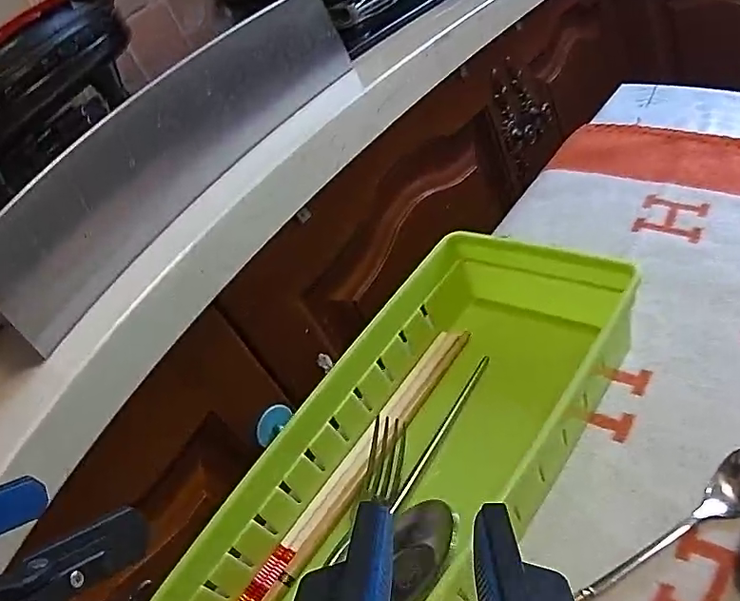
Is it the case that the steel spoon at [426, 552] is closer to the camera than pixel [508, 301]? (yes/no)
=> Yes.
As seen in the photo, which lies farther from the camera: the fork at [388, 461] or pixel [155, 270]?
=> pixel [155, 270]
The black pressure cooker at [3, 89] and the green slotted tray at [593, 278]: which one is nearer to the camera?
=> green slotted tray
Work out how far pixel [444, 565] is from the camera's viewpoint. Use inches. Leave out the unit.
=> 9.0
